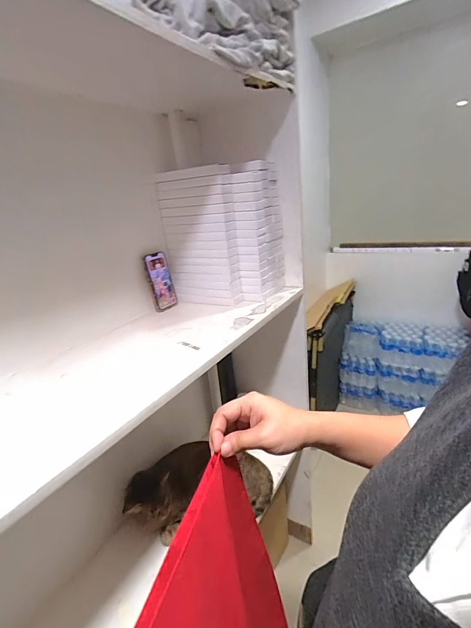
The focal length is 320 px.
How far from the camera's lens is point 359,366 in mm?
1936

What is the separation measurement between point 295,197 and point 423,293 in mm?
1355

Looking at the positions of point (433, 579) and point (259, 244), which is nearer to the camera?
point (433, 579)

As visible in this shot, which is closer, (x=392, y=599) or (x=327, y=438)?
(x=392, y=599)

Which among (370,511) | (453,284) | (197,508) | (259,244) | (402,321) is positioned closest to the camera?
(370,511)

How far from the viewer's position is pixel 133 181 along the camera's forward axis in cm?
79.2

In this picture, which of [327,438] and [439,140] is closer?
[327,438]

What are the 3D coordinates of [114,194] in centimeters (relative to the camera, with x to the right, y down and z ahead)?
(-30.4, -30.1, 80.2)

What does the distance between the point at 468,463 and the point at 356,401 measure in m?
2.026

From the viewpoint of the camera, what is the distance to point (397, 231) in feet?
6.586

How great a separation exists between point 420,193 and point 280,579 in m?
2.008

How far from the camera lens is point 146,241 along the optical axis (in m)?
0.864

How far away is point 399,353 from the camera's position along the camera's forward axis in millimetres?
1800

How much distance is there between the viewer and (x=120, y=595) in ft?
2.206

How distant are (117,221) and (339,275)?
1.589m

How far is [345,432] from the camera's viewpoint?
1.154 feet

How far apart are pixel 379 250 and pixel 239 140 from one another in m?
1.230

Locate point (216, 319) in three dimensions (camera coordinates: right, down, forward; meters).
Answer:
(-0.045, 0.012, 0.748)

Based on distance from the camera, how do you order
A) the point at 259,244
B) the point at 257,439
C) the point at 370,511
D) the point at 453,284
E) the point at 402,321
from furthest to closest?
the point at 402,321
the point at 453,284
the point at 259,244
the point at 257,439
the point at 370,511

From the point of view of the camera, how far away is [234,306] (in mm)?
843

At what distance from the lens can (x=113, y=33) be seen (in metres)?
0.414

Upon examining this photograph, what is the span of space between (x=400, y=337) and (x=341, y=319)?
1.118 ft

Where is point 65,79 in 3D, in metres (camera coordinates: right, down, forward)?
(-0.306, -0.421, 0.573)
